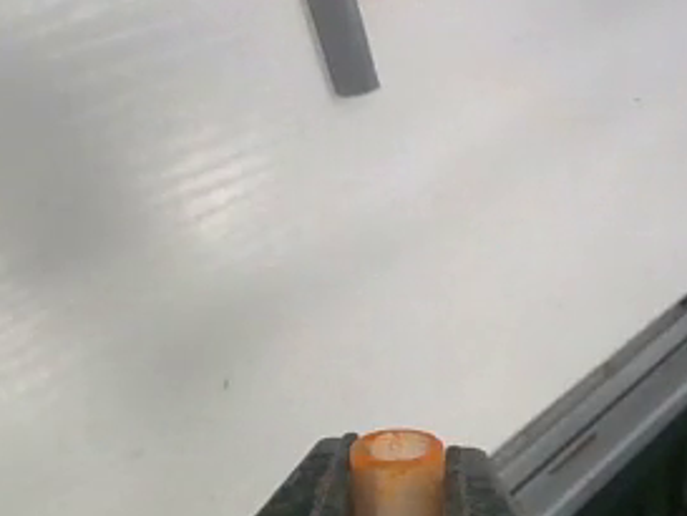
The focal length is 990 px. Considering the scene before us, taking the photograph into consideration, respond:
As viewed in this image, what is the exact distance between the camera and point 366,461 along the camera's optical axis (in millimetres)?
129

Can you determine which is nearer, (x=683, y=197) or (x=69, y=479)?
(x=69, y=479)

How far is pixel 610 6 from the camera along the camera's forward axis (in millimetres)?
357

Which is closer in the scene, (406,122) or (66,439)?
(66,439)

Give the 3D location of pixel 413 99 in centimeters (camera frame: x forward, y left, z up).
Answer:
(30.3, -2.2, 4.7)

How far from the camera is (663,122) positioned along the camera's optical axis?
0.38 m

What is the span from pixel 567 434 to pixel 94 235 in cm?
20.3

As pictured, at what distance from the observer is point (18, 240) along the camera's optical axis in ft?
0.77

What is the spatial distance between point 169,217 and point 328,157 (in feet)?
0.17

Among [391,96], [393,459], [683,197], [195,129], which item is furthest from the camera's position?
[683,197]

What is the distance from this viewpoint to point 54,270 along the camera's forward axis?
239mm

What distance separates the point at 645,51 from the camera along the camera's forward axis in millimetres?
372

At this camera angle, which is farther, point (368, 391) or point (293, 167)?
point (368, 391)

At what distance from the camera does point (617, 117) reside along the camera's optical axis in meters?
0.36

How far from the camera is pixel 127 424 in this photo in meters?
0.25

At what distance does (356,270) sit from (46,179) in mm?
95

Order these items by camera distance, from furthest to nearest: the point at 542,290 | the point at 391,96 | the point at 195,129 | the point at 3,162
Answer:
the point at 542,290, the point at 391,96, the point at 195,129, the point at 3,162

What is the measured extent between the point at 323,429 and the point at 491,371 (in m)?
0.07

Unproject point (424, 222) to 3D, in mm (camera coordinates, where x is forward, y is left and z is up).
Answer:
(310, -26, 11)

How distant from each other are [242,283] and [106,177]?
47 millimetres

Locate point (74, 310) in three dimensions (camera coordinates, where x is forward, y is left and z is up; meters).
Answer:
(0.242, 0.064, -0.013)

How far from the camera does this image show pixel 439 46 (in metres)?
0.31

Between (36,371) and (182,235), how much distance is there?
0.05m
